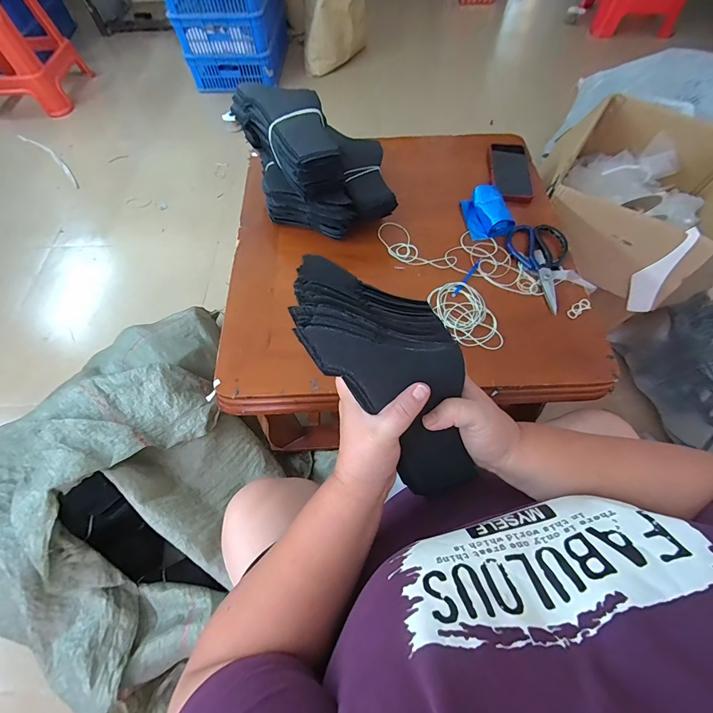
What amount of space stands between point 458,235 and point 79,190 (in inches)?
60.84

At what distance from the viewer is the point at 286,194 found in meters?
0.604

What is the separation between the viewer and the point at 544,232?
2.170 ft

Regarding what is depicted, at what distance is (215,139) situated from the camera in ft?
4.919

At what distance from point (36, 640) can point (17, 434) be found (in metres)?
0.416

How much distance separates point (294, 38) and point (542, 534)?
261.7 cm

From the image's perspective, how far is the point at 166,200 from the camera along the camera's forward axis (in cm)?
134.4

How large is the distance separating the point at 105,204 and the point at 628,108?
170.0 centimetres

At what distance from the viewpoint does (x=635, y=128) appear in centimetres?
89.9

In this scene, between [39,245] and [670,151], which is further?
[39,245]

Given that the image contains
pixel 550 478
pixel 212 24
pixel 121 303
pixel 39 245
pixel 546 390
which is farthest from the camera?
pixel 212 24

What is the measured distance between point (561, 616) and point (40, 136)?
2.334 m

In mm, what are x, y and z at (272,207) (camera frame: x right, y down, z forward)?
(-150, -265, 625)

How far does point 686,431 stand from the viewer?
805 mm

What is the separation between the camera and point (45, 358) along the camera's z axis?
41.54 inches

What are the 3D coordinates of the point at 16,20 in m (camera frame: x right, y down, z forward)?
(-1.623, -1.603, 1.676)

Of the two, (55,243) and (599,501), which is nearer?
(599,501)

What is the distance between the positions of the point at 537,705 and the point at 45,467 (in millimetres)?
851

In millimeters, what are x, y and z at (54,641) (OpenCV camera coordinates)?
(-519, 490, 604)

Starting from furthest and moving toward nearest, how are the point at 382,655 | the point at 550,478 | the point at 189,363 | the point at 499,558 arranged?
the point at 189,363
the point at 550,478
the point at 499,558
the point at 382,655

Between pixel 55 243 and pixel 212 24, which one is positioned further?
pixel 212 24

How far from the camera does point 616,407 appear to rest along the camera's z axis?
940mm

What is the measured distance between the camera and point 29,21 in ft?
5.579
